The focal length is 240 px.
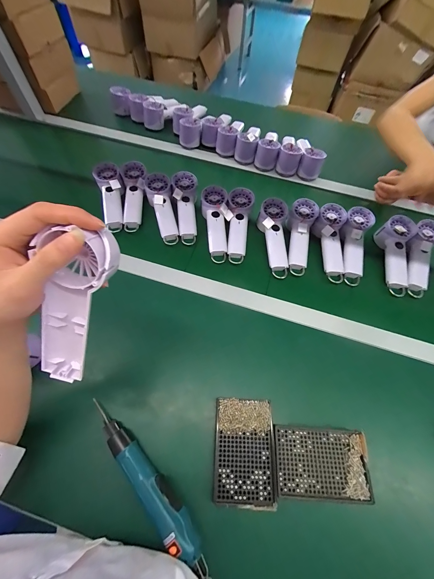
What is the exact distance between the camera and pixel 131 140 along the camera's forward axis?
31.14 inches

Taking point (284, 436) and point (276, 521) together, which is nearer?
point (284, 436)

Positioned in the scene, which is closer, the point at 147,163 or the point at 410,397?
the point at 410,397

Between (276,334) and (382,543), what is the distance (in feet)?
1.431

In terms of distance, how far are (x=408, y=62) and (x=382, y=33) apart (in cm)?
28.6

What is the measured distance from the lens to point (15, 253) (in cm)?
19.7

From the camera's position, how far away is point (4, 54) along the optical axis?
3.377 feet

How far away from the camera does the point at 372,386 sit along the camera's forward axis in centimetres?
47.2

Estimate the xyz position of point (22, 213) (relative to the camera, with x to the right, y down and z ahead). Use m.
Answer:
(-0.150, -0.058, 0.184)

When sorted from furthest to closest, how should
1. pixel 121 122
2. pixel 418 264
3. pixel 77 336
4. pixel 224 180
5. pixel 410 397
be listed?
pixel 121 122
pixel 224 180
pixel 418 264
pixel 410 397
pixel 77 336

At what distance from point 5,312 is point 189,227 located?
1.402ft

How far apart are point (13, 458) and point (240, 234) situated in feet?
1.768

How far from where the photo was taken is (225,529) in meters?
0.597

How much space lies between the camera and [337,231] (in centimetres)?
56.4

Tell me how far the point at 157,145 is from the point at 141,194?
0.268 meters

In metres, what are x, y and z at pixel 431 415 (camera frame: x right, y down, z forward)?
(0.373, 0.218, 0.416)

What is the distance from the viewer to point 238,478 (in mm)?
347

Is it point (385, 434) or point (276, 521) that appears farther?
point (276, 521)

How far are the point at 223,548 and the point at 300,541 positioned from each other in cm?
18.7

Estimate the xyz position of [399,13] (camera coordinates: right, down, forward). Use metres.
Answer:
(1.231, -1.866, 1.617)

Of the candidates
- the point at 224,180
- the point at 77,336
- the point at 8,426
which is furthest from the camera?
the point at 224,180

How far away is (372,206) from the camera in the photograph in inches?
29.20

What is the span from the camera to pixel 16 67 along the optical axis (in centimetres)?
105.6
